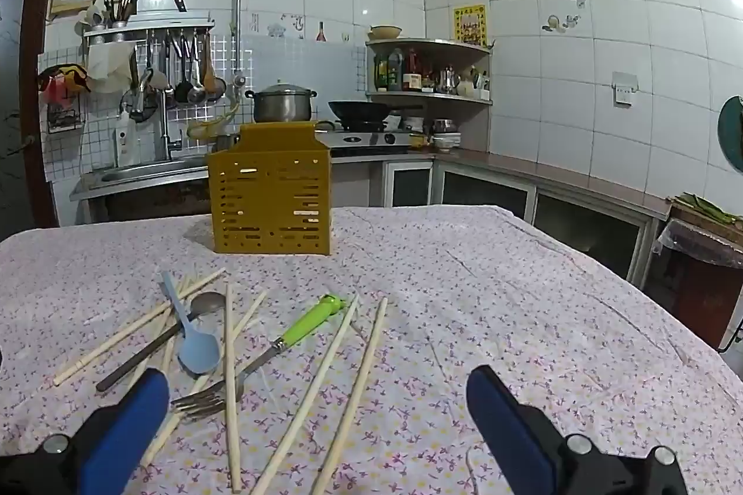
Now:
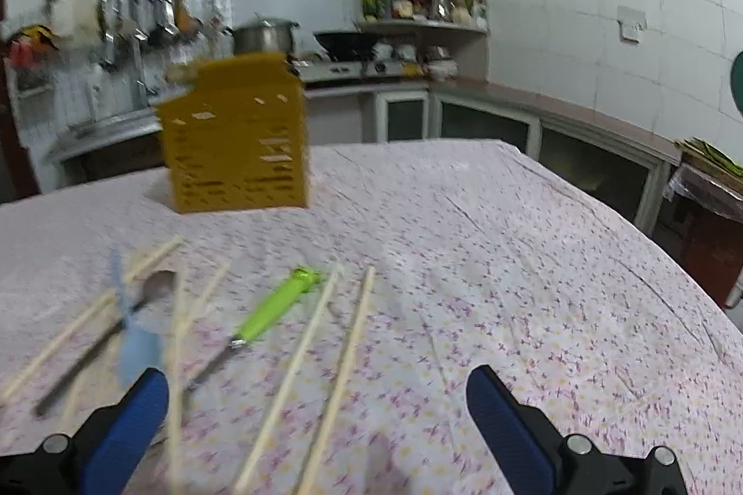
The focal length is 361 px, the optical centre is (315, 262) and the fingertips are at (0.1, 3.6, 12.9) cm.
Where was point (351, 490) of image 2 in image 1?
[375, 442]
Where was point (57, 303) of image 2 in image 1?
[108, 311]
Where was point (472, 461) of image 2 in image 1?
[468, 426]
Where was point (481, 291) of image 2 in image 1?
[473, 317]
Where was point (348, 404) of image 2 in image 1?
[370, 387]
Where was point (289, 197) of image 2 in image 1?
[314, 245]
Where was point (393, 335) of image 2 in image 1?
[403, 344]
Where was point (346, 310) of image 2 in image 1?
[366, 326]
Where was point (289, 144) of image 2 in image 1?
[318, 201]
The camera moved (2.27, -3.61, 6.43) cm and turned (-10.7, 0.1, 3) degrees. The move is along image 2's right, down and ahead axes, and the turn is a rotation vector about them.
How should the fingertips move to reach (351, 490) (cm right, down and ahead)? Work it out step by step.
Same point in image 1: (375, 442)
Lens distortion: too large to triangulate
Depth by eye ≈ 13.5 cm
Right of the camera ≈ 1.6 cm
Down from the camera ≈ 10.0 cm
From the fingertips = (right, down, depth) - fingertips = (1.6, 10.0, 13.5) - (0.1, 3.6, 12.9) = (1.5, 6.4, 0.6) cm
Between the fingers? no
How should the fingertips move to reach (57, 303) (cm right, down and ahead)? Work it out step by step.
Same point in image 1: (108, 311)
Lens distortion: too large to triangulate
Depth by eye ≈ 25.6 cm
Right of the camera ≈ -22.6 cm
Down from the camera ≈ 3.6 cm
From the fingertips = (right, down, depth) - fingertips = (-22.6, 3.6, 25.6) - (0.1, 3.6, 12.9) = (-22.7, 0.0, 12.7) cm
Between the fingers? no
